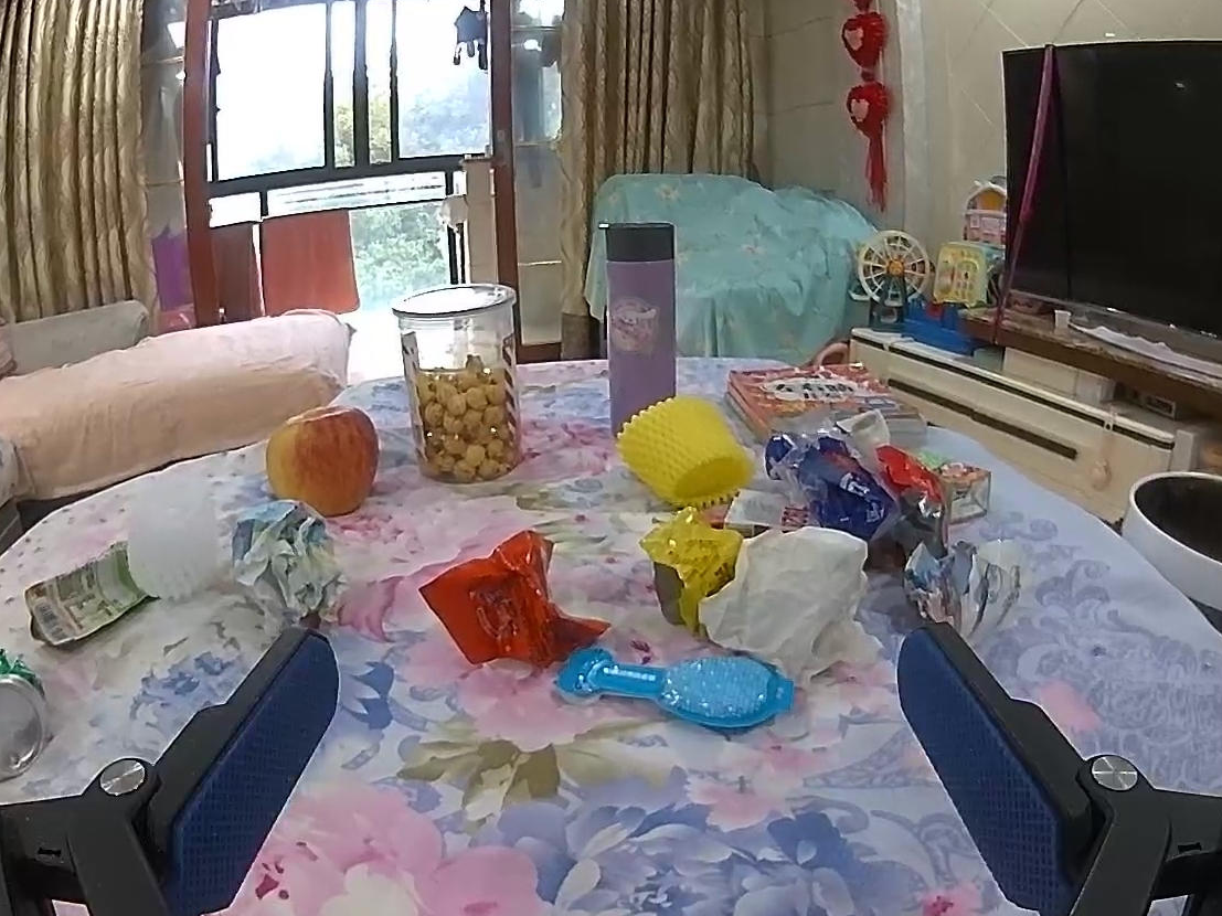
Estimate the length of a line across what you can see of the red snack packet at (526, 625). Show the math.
Real size ~ 6.3 cm
Opposite edges: (479, 559), (553, 663)
Size in the image = sqrt((553 - 479)**2 + (663 - 559)**2) = 128 px
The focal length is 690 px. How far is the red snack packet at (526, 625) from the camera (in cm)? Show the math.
Depth = focal length * real size / size in the image = 690 * 6.3 / 128 = 34.0 cm
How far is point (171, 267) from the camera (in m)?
2.193
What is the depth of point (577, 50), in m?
2.308
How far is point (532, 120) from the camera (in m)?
2.572
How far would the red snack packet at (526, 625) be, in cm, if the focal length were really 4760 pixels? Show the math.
Depth = focal length * real size / size in the image = 4760 * 6.3 / 128 = 234.3 cm
